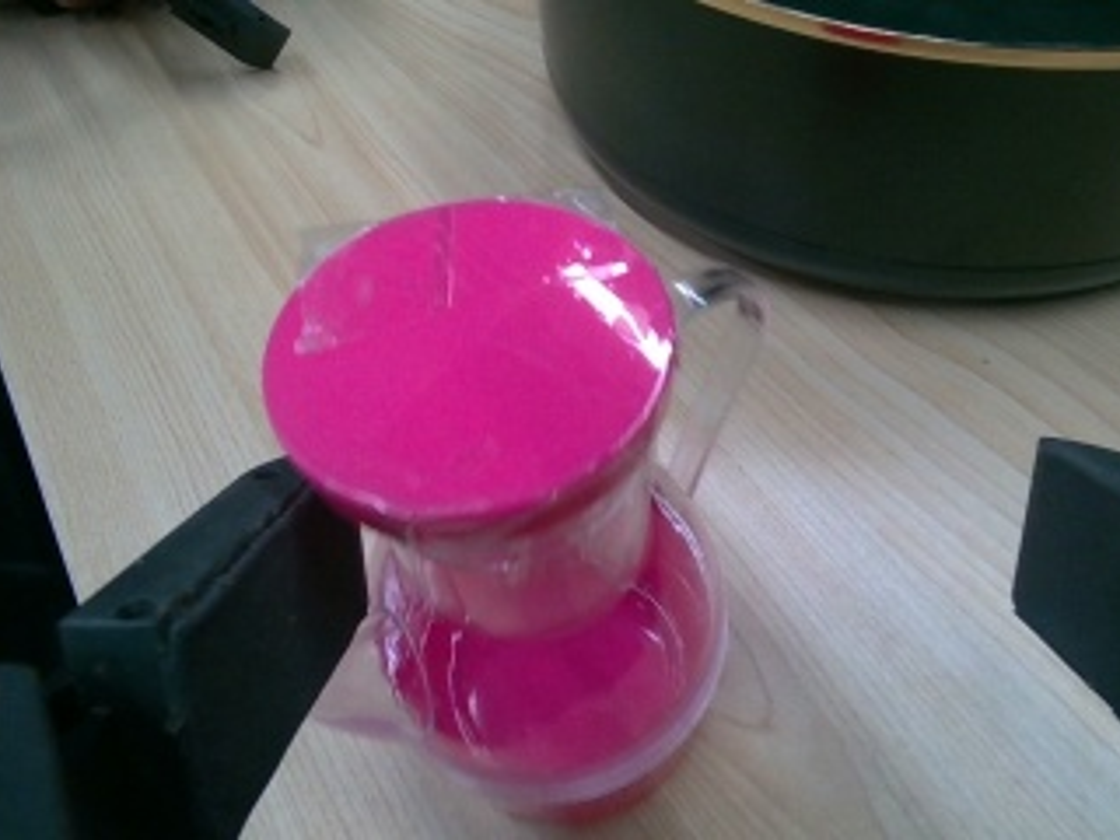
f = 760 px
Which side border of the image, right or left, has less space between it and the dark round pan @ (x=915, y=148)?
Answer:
Right
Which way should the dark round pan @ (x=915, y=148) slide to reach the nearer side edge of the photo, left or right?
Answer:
Right
